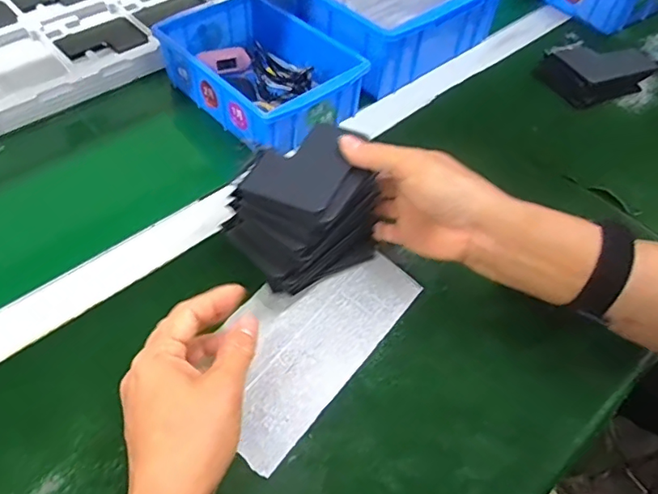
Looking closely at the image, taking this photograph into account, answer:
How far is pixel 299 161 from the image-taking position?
38.1 centimetres

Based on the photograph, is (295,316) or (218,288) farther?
(295,316)

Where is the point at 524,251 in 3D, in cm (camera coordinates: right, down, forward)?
(12.3, 0.3, 34.4)

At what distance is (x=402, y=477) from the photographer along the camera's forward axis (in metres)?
0.33

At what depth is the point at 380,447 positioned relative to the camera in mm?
344

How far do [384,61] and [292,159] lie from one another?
22.6 centimetres

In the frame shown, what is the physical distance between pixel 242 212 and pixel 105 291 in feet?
0.42

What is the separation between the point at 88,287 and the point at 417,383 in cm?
25.9

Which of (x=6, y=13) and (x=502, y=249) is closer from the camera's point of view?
(x=502, y=249)

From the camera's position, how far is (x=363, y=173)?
0.38 metres

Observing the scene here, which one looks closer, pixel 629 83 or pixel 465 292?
pixel 465 292

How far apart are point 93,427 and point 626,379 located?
364 mm

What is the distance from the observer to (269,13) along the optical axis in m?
0.59

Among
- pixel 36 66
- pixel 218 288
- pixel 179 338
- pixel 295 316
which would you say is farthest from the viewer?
pixel 36 66

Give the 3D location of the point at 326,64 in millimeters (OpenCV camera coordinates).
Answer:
(-3, -196, 567)

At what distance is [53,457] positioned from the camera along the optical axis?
32.5cm

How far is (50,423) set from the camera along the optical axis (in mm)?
338

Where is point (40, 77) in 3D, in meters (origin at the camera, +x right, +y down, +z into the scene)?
(-0.302, -0.178, 0.539)

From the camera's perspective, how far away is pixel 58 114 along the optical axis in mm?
533

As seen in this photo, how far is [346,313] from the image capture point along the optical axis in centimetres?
40.7

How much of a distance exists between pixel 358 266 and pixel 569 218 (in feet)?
0.53

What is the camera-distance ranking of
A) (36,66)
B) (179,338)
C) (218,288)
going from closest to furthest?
(179,338), (218,288), (36,66)

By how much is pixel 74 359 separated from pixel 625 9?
72.3 centimetres
